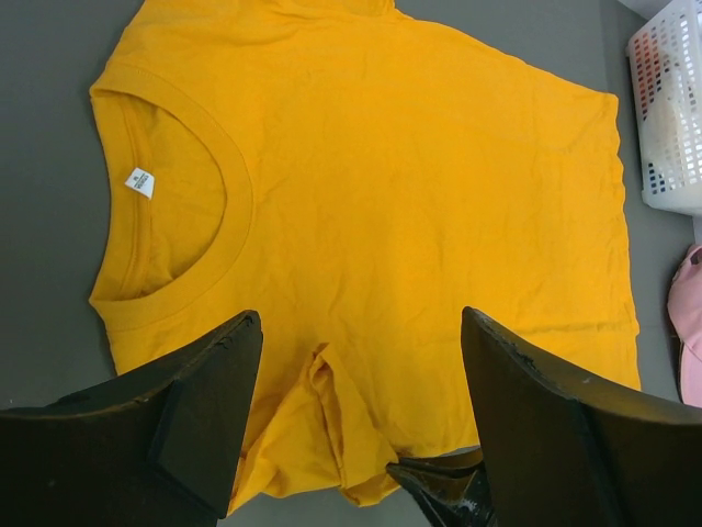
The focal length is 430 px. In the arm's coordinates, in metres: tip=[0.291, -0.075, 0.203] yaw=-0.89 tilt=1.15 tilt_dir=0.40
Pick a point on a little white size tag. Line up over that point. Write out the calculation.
Little white size tag: at (139, 180)
Going straight down, the gripper lands at: (226, 334)
Error right in the picture ≈ -0.065 m
Error up in the picture ≈ 0.096 m
Picture right, in the arm's axes = (cos(yaw), sin(yaw)) = (cos(-0.89), sin(-0.89)) = (0.629, -0.777)
Picture up, in the arm's axes = (-sin(yaw), cos(yaw)) = (0.777, 0.629)
Move = error right × picture right + error up × picture up = -0.065 × (0.629, -0.777) + 0.096 × (0.777, 0.629) = (0.034, 0.111) m
Target = tip + move = (0.291, -0.075) + (0.034, 0.111) = (0.325, 0.036) m
Length of the move = √(0.034² + 0.111²) = 0.116 m
Lined up already (within 0.02 m)? 0.116 ≥ 0.02, so no
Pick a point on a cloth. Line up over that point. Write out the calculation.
Cloth: at (369, 175)
Going straight down, the gripper lands at: (226, 334)
Error right in the picture ≈ 0.117 m
Error up in the picture ≈ 0.143 m
Picture right, in the arm's axes = (cos(yaw), sin(yaw)) = (cos(-0.89), sin(-0.89)) = (0.629, -0.777)
Picture up, in the arm's axes = (-sin(yaw), cos(yaw)) = (0.777, 0.629)
Move = error right × picture right + error up × picture up = 0.117 × (0.629, -0.777) + 0.143 × (0.777, 0.629) = (0.185, -0.001) m
Target = tip + move = (0.291, -0.075) + (0.185, -0.001) = (0.476, -0.076) m
Length of the move = √(0.185² + (-0.001)²) = 0.185 m
Lined up already (within 0.02 m)? 0.185 ≥ 0.02, so no
